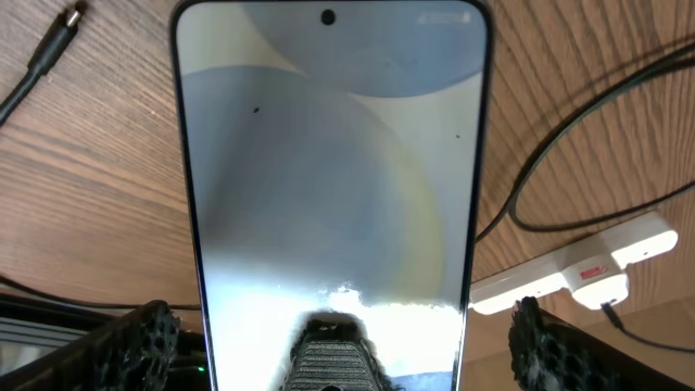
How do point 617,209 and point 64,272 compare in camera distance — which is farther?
point 617,209

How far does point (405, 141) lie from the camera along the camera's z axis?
7.9 cm

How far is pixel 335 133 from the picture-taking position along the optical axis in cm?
7.9

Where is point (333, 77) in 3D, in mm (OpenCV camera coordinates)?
(-3, -25, 75)

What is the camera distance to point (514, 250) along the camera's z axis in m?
0.363

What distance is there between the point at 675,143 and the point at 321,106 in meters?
0.313

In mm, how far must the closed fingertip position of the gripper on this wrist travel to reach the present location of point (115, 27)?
152

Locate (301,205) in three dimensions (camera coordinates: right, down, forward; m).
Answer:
(-0.011, 0.002, 0.084)

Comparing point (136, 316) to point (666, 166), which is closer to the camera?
point (136, 316)

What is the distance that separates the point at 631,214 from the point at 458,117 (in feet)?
1.193

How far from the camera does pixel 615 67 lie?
0.200 metres

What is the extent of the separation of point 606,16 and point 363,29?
6.74 inches

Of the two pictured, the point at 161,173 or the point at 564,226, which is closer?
the point at 161,173

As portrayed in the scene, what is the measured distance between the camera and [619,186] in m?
0.296

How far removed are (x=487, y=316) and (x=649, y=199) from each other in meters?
0.269

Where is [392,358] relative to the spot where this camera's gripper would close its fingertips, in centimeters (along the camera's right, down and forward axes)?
(1.3, 1.2, 0.3)

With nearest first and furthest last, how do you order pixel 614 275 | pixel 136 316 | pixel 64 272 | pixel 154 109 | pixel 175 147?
pixel 136 316 → pixel 154 109 → pixel 175 147 → pixel 64 272 → pixel 614 275

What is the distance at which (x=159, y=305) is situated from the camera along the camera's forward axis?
0.090 metres

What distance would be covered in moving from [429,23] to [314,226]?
51 mm

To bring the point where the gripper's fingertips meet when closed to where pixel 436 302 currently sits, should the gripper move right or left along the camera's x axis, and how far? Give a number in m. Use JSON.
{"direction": "right", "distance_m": 0.024}

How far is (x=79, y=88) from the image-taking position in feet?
0.542

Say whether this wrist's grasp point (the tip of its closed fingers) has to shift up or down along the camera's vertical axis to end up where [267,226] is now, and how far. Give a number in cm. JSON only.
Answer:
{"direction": "up", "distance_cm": 2.6}

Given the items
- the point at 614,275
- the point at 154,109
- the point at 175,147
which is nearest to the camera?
the point at 154,109

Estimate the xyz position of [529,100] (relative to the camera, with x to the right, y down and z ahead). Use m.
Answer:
(0.108, -0.057, 0.210)

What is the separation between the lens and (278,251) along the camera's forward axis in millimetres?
89

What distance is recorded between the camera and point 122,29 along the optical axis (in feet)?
0.486
